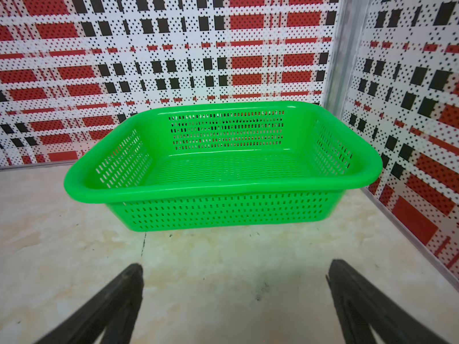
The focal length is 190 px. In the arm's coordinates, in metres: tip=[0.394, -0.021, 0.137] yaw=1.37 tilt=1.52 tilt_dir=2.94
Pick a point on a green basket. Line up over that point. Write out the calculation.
Green basket: at (208, 165)
Where the gripper would land: below the picture
Error right in the picture: about -0.059 m
Error up in the picture: about 0.306 m
Picture right, in the arm's axes = (cos(yaw), sin(yaw)) = (cos(1.37), sin(1.37)) = (0.199, 0.980)
Picture up, in the arm's axes = (-sin(yaw), cos(yaw)) = (-0.980, 0.199)
Move = error right * picture right + error up * picture up = -0.059 * (0.199, 0.980) + 0.306 * (-0.980, 0.199) = (-0.312, 0.003) m
Target = tip + move = (0.394, -0.021) + (-0.312, 0.003) = (0.082, -0.018) m
Distance to move = sqrt((-0.312)^2 + 0.003^2) = 0.312 m
Lined up before the move (within 0.02 m)? 0.312 >= 0.02, so no
